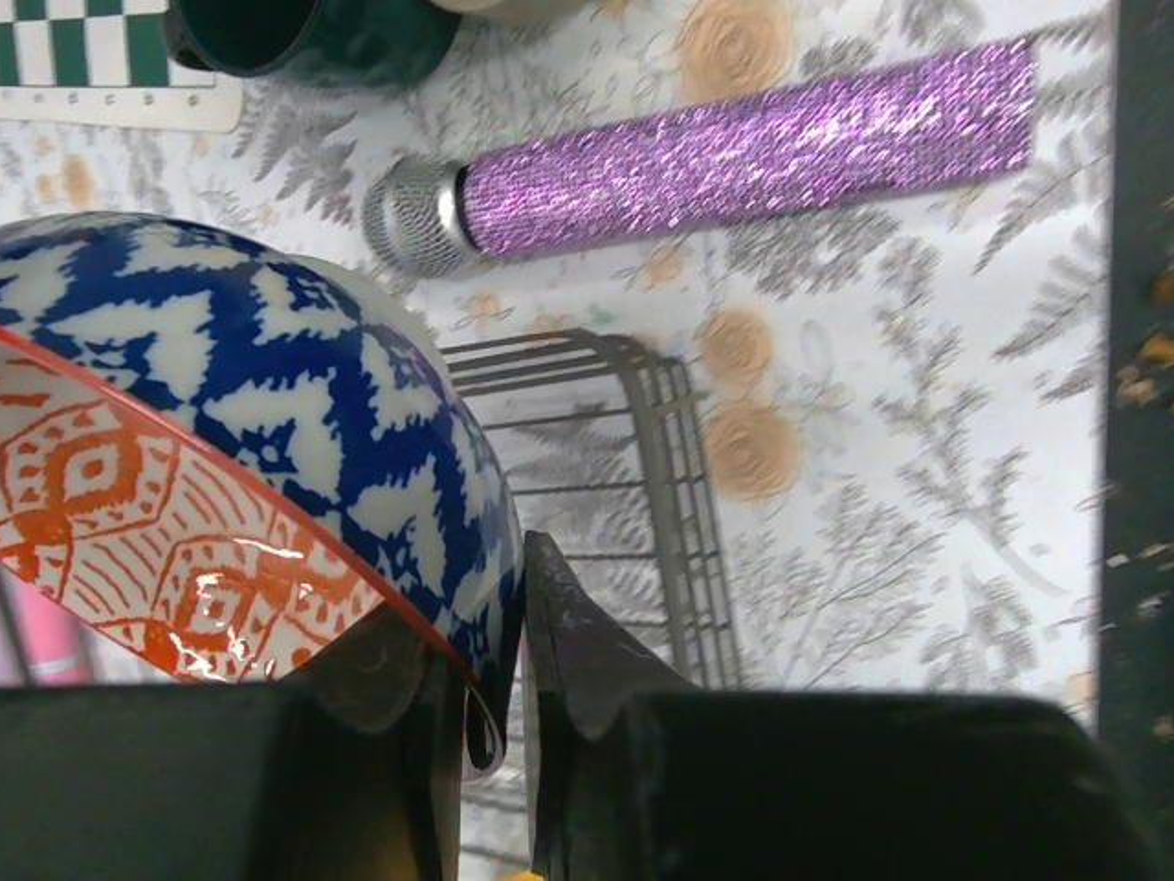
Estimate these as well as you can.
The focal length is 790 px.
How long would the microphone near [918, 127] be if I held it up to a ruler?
23.0 centimeters
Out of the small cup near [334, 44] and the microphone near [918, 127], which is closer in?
the microphone
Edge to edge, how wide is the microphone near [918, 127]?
3.9 centimeters
